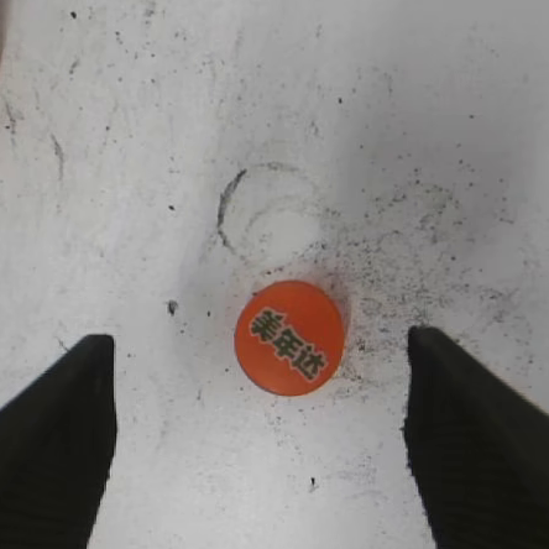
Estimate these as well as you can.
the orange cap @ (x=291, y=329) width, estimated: 2.9 cm
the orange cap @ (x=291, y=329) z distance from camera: 15.7 cm
